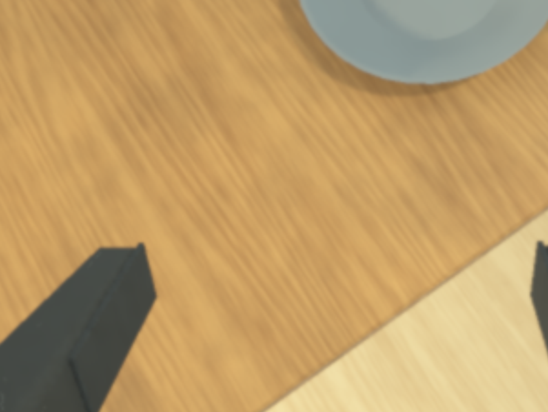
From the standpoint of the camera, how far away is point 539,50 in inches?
13.24

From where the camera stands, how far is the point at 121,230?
0.386m

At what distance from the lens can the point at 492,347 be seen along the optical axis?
0.936 metres

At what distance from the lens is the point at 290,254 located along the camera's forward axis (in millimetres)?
354

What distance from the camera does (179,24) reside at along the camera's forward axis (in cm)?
40.4

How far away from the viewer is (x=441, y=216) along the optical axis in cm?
33.4
